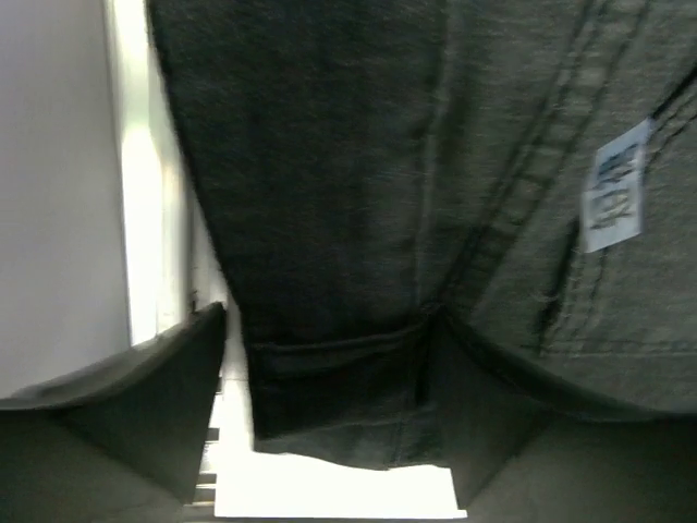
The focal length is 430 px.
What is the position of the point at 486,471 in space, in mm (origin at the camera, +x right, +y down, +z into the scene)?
(27, 41, 83)

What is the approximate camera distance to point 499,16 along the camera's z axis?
0.12 metres

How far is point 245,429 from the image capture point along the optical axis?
169 millimetres

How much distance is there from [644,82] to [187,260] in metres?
0.16

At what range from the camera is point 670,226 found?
0.15 meters

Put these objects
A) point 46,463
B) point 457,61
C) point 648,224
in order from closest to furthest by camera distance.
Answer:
point 46,463, point 457,61, point 648,224

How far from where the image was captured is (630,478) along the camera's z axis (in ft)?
0.15

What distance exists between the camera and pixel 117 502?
7.6 centimetres

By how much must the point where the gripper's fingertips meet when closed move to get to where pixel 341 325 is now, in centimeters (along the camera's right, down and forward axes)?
(0.4, 0.4, 0.2)

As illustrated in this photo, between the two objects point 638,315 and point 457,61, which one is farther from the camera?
point 638,315

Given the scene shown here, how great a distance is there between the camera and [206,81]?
12.0 centimetres

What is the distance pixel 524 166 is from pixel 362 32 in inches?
2.53

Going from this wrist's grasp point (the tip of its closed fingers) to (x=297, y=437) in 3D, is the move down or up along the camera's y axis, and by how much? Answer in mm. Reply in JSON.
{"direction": "down", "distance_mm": 51}

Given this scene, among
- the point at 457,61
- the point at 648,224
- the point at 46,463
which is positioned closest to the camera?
the point at 46,463

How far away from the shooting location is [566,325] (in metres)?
0.16

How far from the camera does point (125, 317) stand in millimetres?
145

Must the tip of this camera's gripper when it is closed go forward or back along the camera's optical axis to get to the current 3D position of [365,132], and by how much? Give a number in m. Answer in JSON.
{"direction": "back", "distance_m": 0.024}

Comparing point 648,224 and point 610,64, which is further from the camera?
point 648,224

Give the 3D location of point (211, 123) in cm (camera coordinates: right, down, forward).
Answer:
(-4.0, -4.1, 12.5)

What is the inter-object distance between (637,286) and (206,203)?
6.19 inches

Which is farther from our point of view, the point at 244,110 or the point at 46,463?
the point at 244,110

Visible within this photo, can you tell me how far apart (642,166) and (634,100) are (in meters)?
0.02

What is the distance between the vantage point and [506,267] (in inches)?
5.87

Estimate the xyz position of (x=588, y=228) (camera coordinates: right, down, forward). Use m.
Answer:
(0.084, -0.012, 0.147)

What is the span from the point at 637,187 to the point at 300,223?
0.11 metres

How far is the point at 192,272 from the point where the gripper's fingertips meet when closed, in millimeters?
51

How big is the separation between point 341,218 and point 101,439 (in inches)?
3.47
